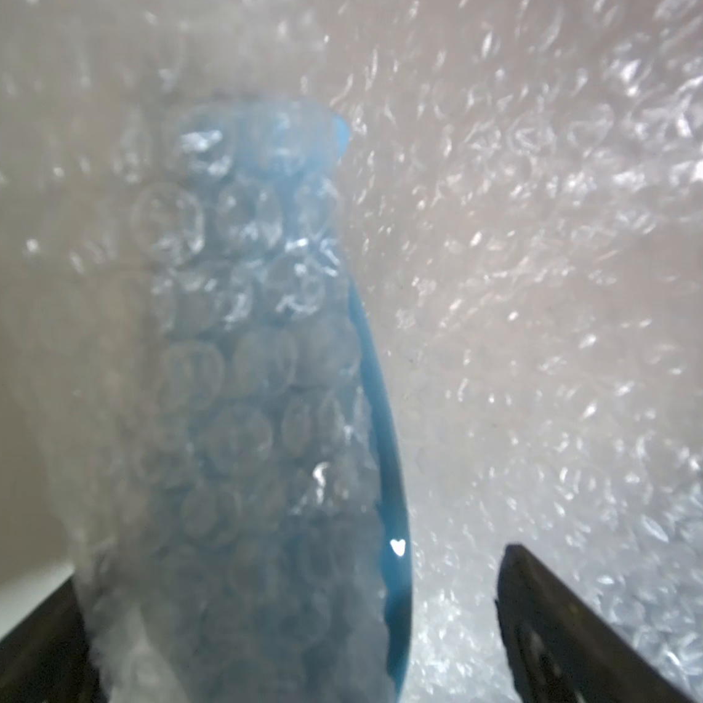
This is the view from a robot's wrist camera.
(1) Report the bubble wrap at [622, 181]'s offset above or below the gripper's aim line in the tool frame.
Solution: Up: 7.5 cm
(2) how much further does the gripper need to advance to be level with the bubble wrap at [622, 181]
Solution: 3.0 cm
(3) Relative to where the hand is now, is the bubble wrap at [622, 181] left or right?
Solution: Right
